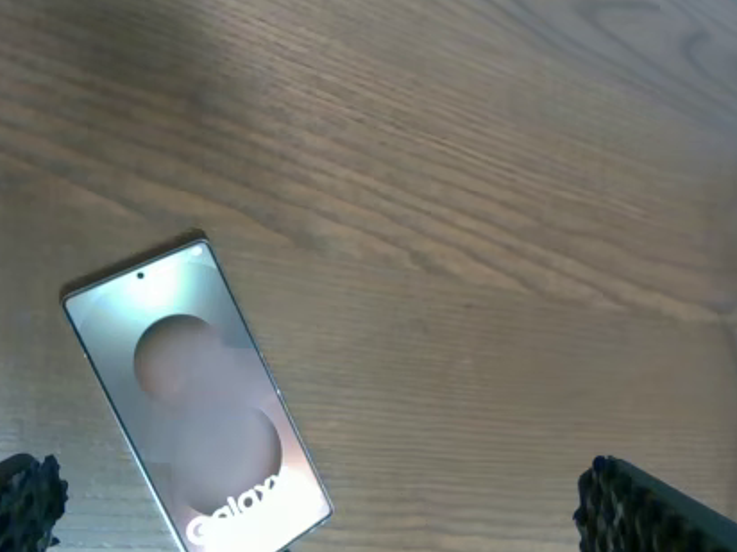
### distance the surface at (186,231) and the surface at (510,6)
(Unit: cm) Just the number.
31.4

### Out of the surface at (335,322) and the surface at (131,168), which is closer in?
surface at (131,168)

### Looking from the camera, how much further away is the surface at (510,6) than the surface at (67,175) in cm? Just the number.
18.2

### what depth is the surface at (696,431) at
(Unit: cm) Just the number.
49.9

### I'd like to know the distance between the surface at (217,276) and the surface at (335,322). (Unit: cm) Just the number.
7.8

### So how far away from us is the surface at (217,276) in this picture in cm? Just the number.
29.3

